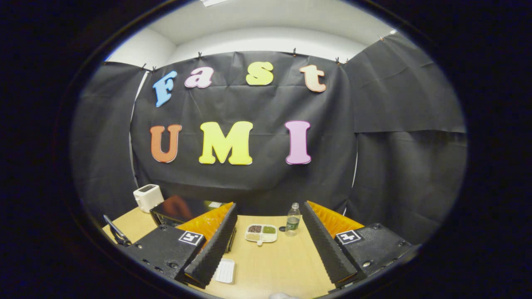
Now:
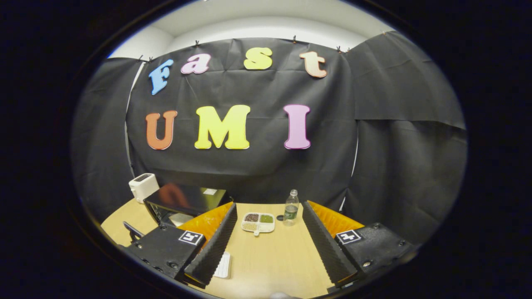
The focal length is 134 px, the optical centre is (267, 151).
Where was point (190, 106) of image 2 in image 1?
[195, 121]
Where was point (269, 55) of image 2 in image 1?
[270, 70]
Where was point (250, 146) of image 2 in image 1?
[253, 162]
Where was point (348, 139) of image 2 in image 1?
[348, 152]
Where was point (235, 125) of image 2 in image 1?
[239, 141]
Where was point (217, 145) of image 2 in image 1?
[221, 160]
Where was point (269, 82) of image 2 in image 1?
[270, 98]
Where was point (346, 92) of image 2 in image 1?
[345, 105]
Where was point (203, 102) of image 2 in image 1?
[206, 118]
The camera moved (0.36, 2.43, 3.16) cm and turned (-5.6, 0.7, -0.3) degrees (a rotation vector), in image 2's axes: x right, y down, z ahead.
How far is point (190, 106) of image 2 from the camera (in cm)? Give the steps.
In image 1: (195, 121)
Lens distortion: too large to triangulate
Depth ≈ 69.4 cm
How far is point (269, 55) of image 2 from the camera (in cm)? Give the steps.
In image 1: (270, 70)
Lens distortion: too large to triangulate
Depth ≈ 68.8 cm
